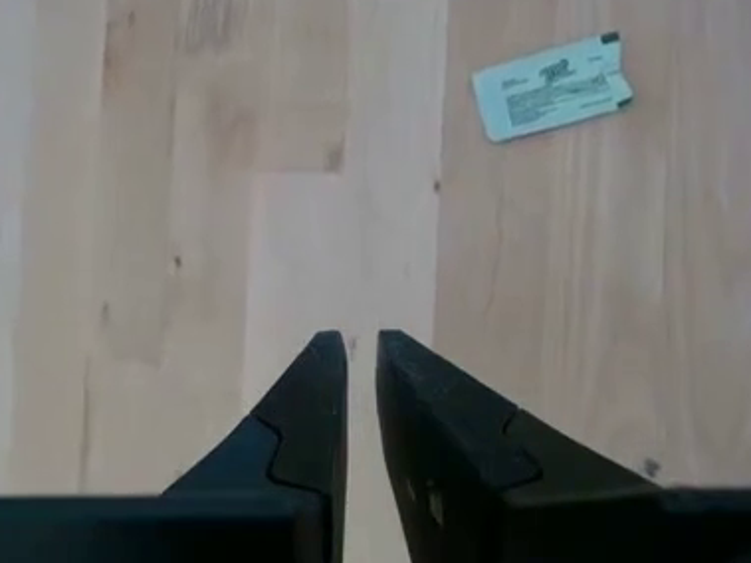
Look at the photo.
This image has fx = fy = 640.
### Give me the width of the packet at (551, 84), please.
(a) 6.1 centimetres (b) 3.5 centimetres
b

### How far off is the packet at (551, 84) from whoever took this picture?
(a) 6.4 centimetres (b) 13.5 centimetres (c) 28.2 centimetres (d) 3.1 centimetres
c

